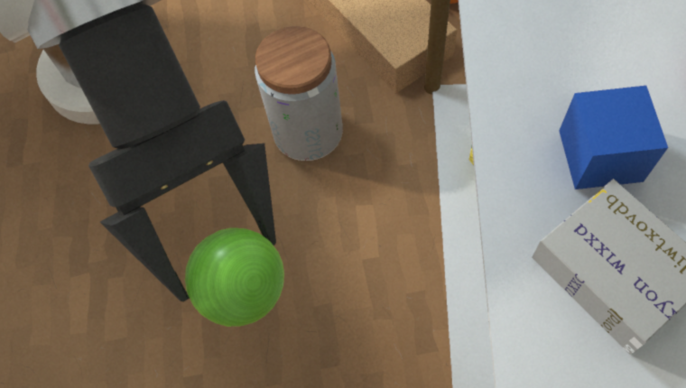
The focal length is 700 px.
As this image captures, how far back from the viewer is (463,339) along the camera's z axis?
703mm

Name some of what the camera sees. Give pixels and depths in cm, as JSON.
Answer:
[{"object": "jar", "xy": [300, 92], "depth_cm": 68.7}, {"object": "cube", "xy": [612, 136], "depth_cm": 43.5}, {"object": "box", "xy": [623, 265], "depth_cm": 41.5}]

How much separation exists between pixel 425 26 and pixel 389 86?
8.2 cm

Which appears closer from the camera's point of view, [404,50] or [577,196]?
[577,196]

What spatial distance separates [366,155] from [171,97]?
40.5cm

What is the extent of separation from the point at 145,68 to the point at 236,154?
0.09m

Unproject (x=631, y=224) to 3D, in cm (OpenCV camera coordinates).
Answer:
(17.7, 1.9, 42.6)

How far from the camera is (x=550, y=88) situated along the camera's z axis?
1.668ft

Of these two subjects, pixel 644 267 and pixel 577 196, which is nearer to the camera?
pixel 644 267

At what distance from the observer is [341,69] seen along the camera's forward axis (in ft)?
2.84

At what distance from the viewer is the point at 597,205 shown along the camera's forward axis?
433 mm

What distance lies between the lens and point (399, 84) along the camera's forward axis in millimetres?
832

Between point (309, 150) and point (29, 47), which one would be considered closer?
point (309, 150)

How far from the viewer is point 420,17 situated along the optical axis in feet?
2.72

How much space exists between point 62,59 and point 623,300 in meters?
0.64

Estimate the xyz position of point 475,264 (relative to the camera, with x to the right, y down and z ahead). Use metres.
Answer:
(0.140, 0.075, 0.737)

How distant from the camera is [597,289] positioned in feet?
1.34

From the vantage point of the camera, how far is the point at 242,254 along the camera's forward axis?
1.484 ft
